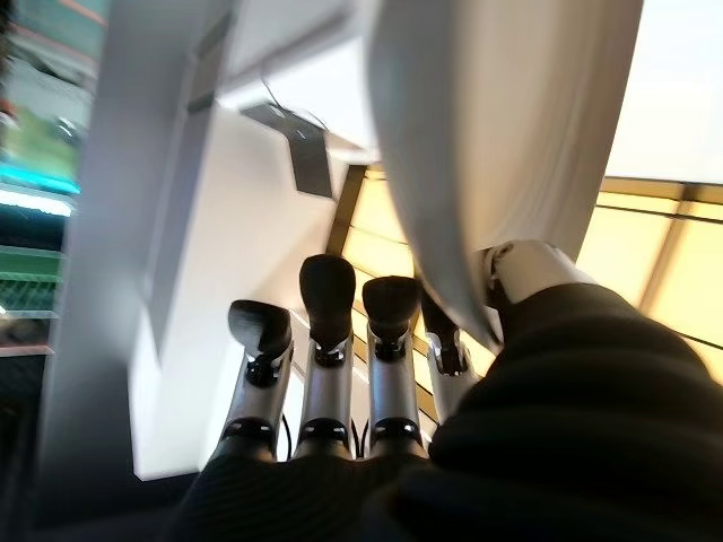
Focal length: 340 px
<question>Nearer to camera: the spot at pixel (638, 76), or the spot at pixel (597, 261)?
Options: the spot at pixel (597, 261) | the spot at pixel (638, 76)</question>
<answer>the spot at pixel (638, 76)</answer>
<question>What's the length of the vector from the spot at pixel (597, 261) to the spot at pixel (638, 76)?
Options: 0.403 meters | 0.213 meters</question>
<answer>0.403 meters</answer>
